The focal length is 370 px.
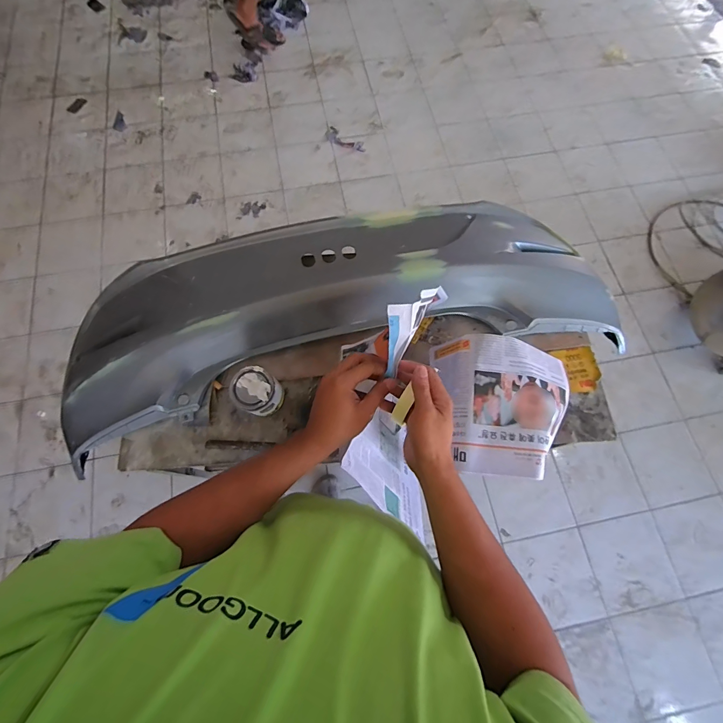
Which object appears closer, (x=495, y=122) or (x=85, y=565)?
(x=85, y=565)

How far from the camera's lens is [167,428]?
913 mm

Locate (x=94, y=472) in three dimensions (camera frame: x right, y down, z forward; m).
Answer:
(-1.053, 0.436, 1.445)

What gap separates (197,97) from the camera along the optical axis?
88.03 inches

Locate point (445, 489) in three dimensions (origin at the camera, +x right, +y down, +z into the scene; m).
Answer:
(0.095, 0.145, 0.414)

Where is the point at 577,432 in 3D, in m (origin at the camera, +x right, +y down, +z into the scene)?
(0.545, 0.179, 0.928)

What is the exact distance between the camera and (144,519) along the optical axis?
39.8cm

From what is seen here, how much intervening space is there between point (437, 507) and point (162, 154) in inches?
94.93

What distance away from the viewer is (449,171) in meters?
2.09

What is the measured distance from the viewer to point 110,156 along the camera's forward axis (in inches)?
79.72

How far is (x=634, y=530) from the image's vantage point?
143.8 cm

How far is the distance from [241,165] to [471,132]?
1.36m

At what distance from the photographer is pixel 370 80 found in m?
2.37

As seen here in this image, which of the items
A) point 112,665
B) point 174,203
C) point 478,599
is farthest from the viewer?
point 174,203

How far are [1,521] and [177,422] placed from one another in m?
1.20

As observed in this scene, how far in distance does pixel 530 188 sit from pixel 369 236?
4.923ft

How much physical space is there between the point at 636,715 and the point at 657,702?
0.372 ft

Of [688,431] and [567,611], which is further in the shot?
[688,431]

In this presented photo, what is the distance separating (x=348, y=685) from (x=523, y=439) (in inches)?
22.39

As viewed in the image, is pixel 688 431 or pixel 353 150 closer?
pixel 688 431

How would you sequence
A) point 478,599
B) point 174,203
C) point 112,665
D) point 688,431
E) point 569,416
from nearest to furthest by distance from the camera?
point 112,665 < point 478,599 < point 569,416 < point 688,431 < point 174,203

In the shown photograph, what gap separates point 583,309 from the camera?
100.8 cm

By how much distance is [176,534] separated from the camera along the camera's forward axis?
38.6 cm
